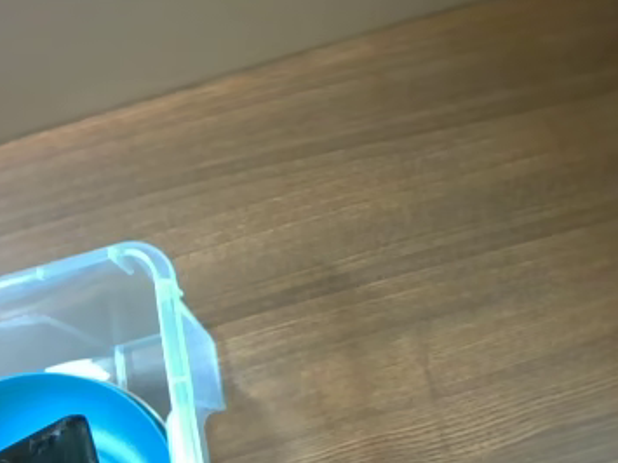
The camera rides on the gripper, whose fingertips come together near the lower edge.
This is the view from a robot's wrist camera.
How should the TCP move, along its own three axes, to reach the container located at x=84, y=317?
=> 19.6 centimetres to the left / 13.0 centimetres down / 24.2 centimetres forward
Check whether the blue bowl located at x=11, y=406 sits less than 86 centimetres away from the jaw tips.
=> Yes
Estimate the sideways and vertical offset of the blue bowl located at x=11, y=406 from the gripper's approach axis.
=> 24.5 centimetres to the left / 18.3 centimetres down
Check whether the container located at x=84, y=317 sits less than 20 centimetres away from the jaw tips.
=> No
